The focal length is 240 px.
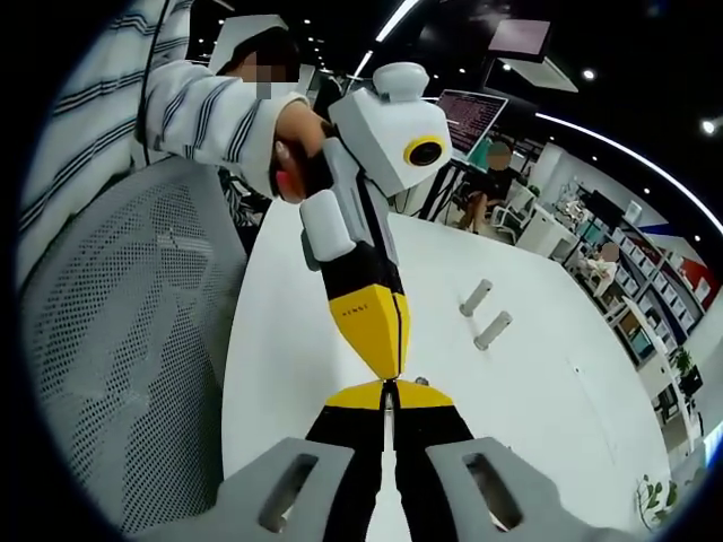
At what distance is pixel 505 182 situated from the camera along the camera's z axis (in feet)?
6.01

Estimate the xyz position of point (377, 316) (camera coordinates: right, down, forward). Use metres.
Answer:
(0.000, 0.018, 0.106)

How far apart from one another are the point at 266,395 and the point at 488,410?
0.804 ft

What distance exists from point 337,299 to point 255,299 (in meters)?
0.19

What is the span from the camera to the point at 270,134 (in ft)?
0.43

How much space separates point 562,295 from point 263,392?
811 millimetres

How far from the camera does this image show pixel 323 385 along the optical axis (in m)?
0.21

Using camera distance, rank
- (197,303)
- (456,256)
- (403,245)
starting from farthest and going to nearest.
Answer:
(456,256) > (403,245) > (197,303)

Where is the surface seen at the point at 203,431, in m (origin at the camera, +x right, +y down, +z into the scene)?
(-0.162, 0.145, 0.141)

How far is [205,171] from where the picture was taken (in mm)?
205

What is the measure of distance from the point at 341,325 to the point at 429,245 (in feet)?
1.39

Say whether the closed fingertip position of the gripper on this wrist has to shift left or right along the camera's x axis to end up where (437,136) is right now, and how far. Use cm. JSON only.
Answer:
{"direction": "right", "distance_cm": 3.3}

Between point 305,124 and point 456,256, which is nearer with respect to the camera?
point 305,124

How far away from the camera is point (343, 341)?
0.25 metres

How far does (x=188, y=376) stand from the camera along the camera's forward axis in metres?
0.15

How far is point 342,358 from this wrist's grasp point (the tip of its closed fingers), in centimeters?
12.0

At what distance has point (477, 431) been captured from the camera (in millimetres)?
206

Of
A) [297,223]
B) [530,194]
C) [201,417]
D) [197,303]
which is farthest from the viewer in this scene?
[530,194]

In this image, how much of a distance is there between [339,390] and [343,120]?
220mm

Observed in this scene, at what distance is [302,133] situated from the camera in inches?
5.14

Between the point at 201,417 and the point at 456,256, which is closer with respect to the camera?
the point at 201,417

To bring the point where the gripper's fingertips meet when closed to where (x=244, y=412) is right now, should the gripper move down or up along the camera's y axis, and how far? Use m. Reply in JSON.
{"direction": "down", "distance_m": 0.055}

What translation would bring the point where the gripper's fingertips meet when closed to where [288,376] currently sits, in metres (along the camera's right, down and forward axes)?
(-0.088, 0.033, 0.075)

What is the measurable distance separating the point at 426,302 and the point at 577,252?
3944 mm

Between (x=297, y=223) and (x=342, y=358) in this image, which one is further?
(x=297, y=223)

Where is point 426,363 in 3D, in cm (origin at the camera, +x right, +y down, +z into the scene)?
(5.8, 10.3, 26.6)

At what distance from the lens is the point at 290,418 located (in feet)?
0.56
